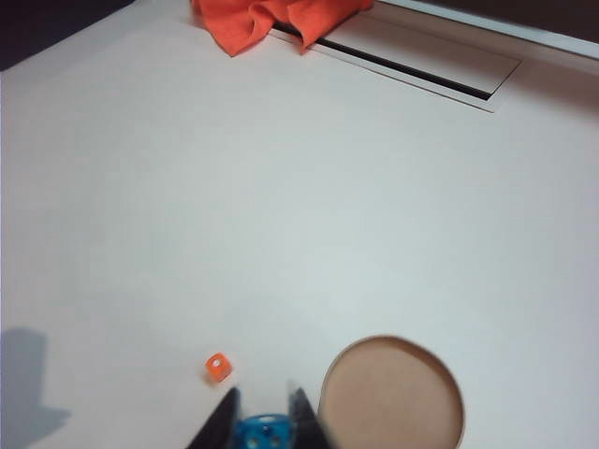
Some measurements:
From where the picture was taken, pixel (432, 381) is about 0.16 metres away.
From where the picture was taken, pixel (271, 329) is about 0.28 metres away.
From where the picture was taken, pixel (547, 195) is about 0.34 metres away.
